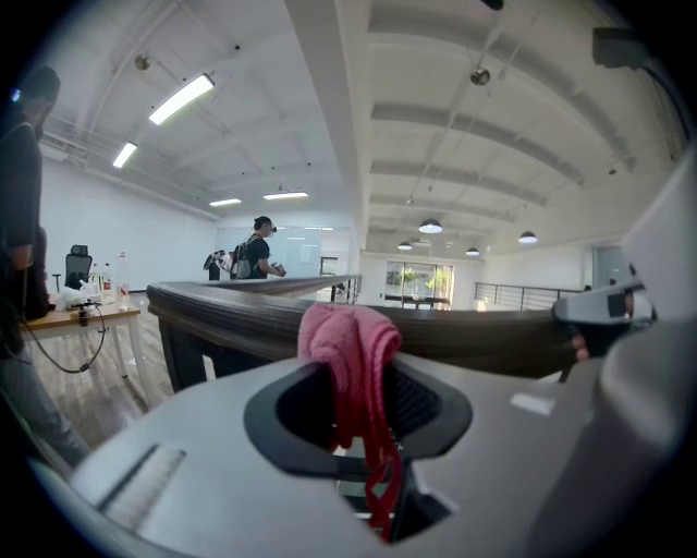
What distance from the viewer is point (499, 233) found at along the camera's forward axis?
5.08m

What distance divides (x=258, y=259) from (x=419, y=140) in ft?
11.60

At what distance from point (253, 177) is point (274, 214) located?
1.30 meters

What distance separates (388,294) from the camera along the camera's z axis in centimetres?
694.8

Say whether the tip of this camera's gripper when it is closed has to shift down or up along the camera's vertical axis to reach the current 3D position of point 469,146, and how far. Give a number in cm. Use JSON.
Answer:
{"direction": "up", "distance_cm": 256.0}

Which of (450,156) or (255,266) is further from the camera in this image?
(450,156)

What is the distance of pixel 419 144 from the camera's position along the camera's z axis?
8.758 feet

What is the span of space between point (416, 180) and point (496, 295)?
5497 mm

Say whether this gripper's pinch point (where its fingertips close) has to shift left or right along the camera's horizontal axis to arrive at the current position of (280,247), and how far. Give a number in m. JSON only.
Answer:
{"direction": "left", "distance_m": 2.122}

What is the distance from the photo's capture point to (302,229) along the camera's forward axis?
4761mm

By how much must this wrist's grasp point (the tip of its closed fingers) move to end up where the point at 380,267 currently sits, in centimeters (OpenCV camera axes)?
(132.9, -24.4, 687.9)

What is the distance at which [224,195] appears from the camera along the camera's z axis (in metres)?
4.54

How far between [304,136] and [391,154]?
1887mm

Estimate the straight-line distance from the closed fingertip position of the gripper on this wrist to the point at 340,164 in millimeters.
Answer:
1785

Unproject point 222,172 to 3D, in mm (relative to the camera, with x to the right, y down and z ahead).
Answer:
(-3553, -2780, 3485)

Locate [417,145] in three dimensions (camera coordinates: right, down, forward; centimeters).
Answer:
(138.8, -258.7, 271.7)

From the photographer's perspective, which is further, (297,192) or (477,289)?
(477,289)

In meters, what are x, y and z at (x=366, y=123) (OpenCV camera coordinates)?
(0.268, -2.376, 2.086)

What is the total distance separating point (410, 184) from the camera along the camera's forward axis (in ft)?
13.26

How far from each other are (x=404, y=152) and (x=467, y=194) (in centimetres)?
245.0

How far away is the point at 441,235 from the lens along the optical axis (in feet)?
19.72

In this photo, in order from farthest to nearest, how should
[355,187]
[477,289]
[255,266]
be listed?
[477,289] > [355,187] > [255,266]

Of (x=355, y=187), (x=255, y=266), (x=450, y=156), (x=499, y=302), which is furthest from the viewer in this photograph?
(x=499, y=302)

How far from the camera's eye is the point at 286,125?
2336 mm

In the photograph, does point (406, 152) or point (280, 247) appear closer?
point (406, 152)

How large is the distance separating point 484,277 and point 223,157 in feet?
32.40

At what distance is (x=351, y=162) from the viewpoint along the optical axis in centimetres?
145.0
